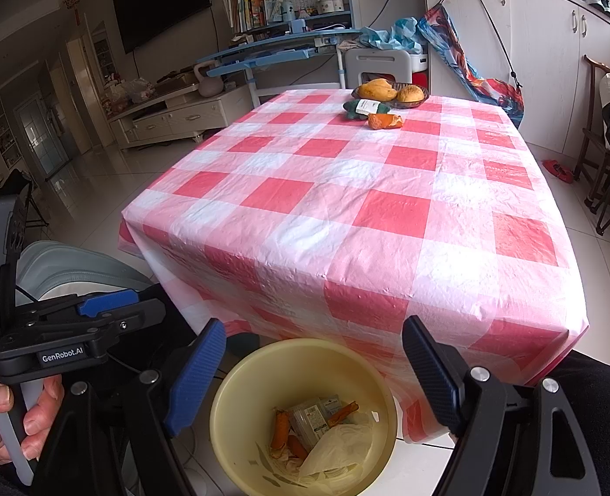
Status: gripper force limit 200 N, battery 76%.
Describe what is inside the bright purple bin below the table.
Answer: The bin is actually pale yellow, and it holds some orange scraps and crumpled clear or whitish plastic.
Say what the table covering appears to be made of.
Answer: It seems to be made of thin, shiny plastic or vinyl.
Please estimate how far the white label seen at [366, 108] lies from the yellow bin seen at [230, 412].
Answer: 46.2cm
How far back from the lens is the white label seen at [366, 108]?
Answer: 35.3cm
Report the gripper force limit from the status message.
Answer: The gripper force limit is 200 N.
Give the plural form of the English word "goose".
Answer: The plural of "goose" is "geese".
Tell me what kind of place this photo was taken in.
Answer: It looks like a room in a home, with a tiled floor, cabinets and a desk in the background.
